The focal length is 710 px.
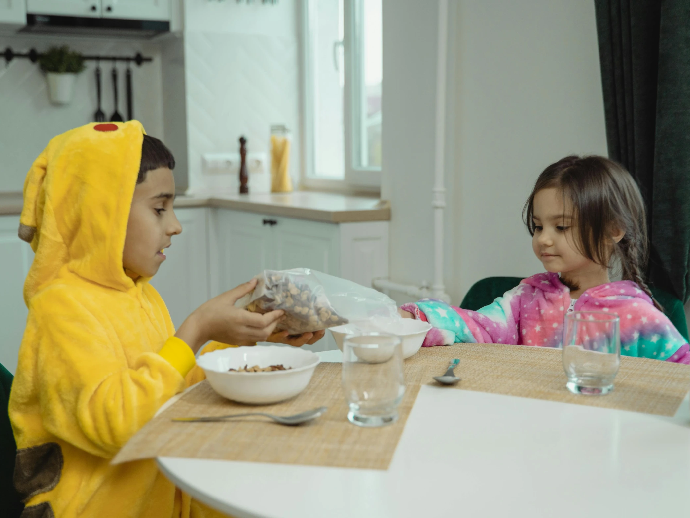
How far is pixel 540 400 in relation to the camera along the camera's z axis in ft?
3.10

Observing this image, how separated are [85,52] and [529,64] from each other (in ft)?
8.08

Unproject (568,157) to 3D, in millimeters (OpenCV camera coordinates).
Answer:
(477, -216, 1519)

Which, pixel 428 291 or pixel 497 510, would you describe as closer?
pixel 497 510

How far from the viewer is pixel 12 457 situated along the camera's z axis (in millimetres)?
1183

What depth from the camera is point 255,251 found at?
10.1 feet

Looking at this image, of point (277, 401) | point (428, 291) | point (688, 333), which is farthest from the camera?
point (428, 291)

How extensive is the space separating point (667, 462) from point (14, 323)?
2807mm

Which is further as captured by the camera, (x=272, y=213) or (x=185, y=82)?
(x=185, y=82)

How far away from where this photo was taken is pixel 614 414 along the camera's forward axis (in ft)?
2.93

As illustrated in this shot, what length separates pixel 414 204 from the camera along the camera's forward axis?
2.53 meters

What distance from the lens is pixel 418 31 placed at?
8.00 feet

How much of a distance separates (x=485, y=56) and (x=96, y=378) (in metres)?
1.68

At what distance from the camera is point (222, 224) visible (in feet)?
11.0

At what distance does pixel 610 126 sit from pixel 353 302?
0.96 metres

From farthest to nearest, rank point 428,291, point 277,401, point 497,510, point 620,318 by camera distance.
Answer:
point 428,291 > point 620,318 > point 277,401 > point 497,510

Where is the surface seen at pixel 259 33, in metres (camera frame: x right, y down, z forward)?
(-0.44, -1.16, 3.62)

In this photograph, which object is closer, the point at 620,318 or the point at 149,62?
the point at 620,318

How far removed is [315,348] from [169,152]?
64.6 inches

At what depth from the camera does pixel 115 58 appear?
3.63 meters

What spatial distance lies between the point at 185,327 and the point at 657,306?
3.23 feet

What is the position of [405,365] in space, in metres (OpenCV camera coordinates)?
(0.09, 0.17, 1.11)

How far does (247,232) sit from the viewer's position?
3.14m
